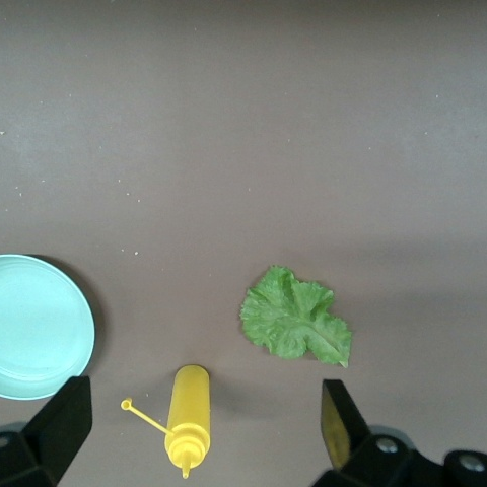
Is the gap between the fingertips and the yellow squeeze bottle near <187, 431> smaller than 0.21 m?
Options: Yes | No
No
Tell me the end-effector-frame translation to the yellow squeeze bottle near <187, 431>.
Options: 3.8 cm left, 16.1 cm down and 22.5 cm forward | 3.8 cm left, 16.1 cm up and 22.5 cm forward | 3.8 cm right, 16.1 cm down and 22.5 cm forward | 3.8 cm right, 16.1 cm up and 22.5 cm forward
3.8 cm left, 16.1 cm down and 22.5 cm forward
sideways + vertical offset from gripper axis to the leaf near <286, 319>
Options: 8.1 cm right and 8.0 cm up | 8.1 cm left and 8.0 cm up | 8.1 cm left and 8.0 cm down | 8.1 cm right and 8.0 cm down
8.1 cm right and 8.0 cm down
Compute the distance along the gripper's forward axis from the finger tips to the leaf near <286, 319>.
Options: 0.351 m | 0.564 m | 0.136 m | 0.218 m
0.351 m
